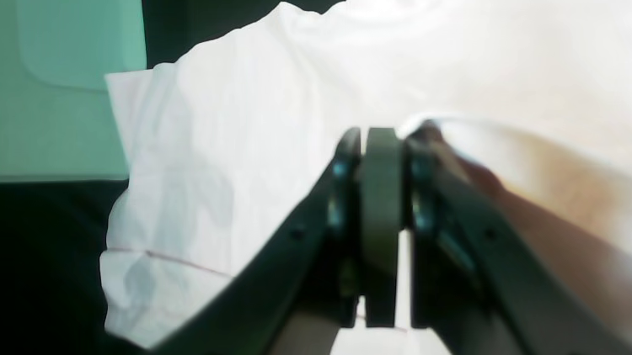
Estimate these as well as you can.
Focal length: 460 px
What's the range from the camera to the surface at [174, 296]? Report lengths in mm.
About 511 mm from the camera.
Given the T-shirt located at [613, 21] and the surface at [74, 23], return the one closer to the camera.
The nearer one is the T-shirt located at [613, 21].
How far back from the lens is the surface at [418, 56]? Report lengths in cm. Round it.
The surface at [418, 56] sits about 25 cm away.
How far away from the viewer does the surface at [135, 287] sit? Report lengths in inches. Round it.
Maybe 23 in.
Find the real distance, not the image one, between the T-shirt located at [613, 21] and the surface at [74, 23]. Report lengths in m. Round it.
Best guess: 0.57 m.
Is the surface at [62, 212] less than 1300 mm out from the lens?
Yep
